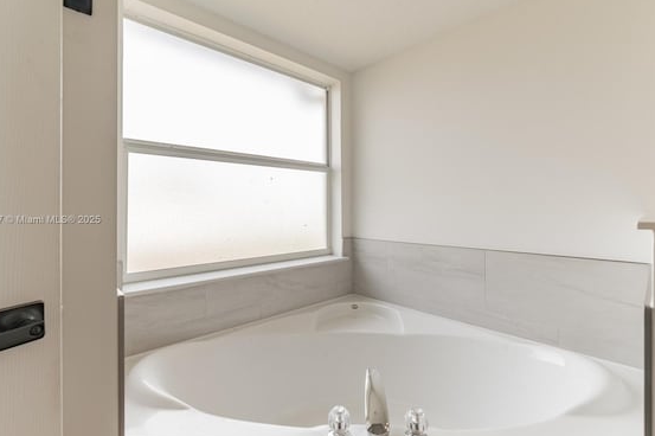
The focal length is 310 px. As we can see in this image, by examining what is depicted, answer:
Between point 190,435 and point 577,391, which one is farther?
point 577,391

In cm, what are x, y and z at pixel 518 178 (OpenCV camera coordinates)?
(92, -19, 147)

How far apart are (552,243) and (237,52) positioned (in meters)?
1.91

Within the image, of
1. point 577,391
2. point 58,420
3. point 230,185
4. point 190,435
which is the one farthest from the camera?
point 230,185

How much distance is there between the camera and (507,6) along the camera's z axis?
1498 millimetres

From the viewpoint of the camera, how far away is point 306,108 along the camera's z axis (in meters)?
2.14

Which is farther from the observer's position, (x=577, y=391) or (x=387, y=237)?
(x=387, y=237)

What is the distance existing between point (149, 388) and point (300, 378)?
0.74 metres

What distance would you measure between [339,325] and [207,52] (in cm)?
169

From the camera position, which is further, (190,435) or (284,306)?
(284,306)

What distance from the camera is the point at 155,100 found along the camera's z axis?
1482 millimetres

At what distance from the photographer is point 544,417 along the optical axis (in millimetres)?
1194

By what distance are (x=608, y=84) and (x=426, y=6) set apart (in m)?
0.86

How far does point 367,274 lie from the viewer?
2.09m

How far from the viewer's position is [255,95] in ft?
6.12

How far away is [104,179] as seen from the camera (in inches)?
26.5

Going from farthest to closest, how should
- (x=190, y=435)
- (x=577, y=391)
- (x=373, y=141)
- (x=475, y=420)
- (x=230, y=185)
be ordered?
1. (x=373, y=141)
2. (x=230, y=185)
3. (x=475, y=420)
4. (x=577, y=391)
5. (x=190, y=435)

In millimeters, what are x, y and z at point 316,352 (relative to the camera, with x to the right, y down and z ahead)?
(-55, 708, 1602)

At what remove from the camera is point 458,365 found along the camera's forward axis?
150 centimetres

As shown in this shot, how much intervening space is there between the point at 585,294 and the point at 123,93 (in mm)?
2199

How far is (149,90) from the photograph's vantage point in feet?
4.81

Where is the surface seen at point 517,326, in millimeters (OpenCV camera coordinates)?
(919, 526, 1474)

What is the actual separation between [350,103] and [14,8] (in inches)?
74.8
